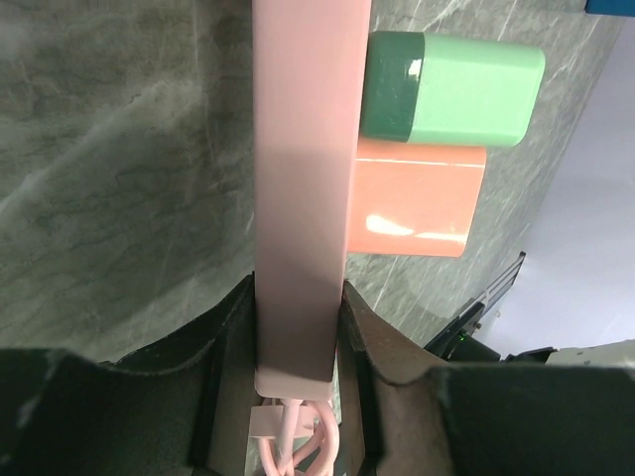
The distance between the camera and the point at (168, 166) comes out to 12.8 centimetres.
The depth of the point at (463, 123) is 10.6 centimetres.
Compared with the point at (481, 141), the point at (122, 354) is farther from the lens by 3.6 centimetres.
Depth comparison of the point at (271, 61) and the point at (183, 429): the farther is the point at (271, 61).
